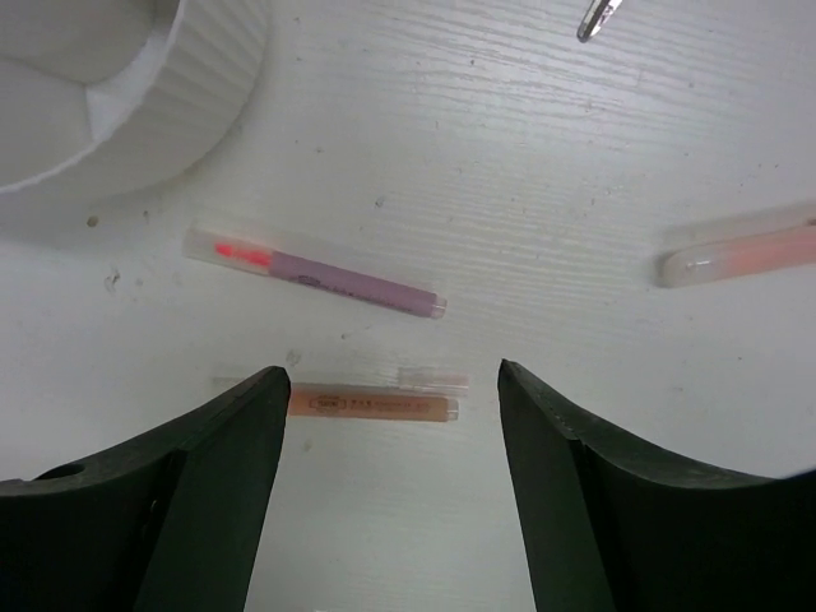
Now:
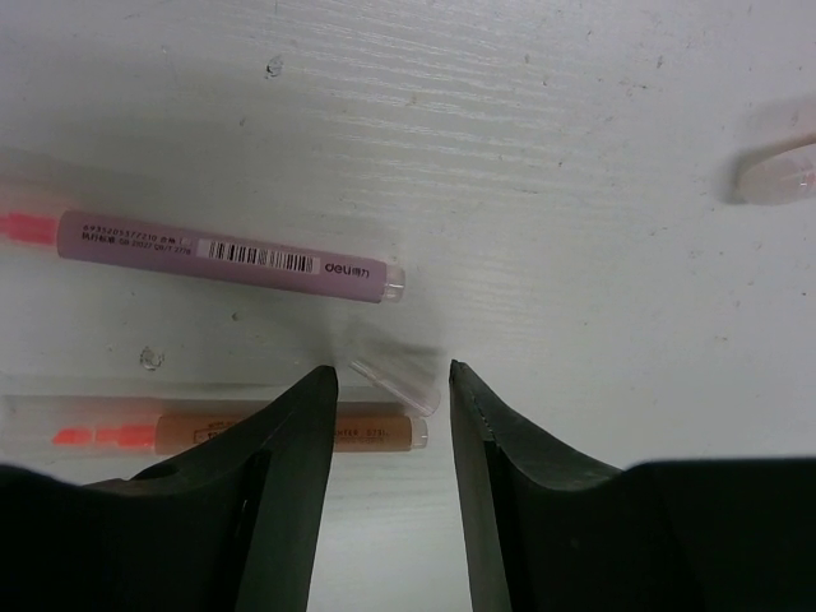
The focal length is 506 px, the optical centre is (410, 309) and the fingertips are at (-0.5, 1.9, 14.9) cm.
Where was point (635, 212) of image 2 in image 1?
[591, 288]
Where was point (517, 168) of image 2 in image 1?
[511, 258]
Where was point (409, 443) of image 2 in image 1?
[447, 415]
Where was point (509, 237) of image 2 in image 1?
[508, 299]
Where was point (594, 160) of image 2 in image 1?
[559, 255]
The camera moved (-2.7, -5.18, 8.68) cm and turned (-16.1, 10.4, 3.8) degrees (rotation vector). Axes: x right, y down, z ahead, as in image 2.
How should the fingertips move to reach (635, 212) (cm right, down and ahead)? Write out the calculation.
In image 1: (591, 288)
Lens distortion: small
Corrected for the turn = (591, 288) rotated by (16.1, -10.4, -3.8) degrees = (493, 135)
Parallax in x = 493 - 635 = -142 px
Pixels from centre = 493 - 410 = 83 px
Depth = (focal length * move right - pixels from centre * move ahead) / parallax = (506 * (-2.7) - 83 * 8.68) / (-142) = (-1366.2 - 720.44) / (-142) = -2086.64 / (-142) = 14.7 cm
Right of the camera = (x - centre x) * depth / focal length = (635 - 410) * 14.7 / 506 = 6.5 cm
Down from the camera = (y - centre y) * depth / focal length = (212 - 309) * 14.7 / 506 = -2.8 cm
From the fingertips = (right, down, depth) - fingertips = (6.5, -2.8, 14.7) - (-0.5, 1.9, 14.9) = (7.0, -4.7, -0.2) cm
Between the fingers? no
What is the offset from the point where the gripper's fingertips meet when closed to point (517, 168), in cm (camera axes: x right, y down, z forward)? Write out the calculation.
In image 1: (511, 258)
Lens distortion: small
Corrected for the turn = (511, 258) rotated by (16.1, -10.4, -3.8) degrees = (412, 104)
Parallax in x = 412 - 517 = -105 px
Pixels from centre = 412 - 410 = 2 px
Depth = (focal length * move right - pixels from centre * move ahead) / parallax = (506 * (-2.7) - 2 * 8.68) / (-105) = (-1366.2 - 17.36) / (-105) = -1383.56 / (-105) = 13.2 cm
Right of the camera = (x - centre x) * depth / focal length = (517 - 410) * 13.2 / 506 = 2.8 cm
Down from the camera = (y - centre y) * depth / focal length = (168 - 309) * 13.2 / 506 = -3.7 cm
From the fingertips = (right, down, depth) - fingertips = (2.8, -3.7, 13.2) - (-0.5, 1.9, 14.9) = (3.3, -5.6, -1.7) cm
Between the fingers? no
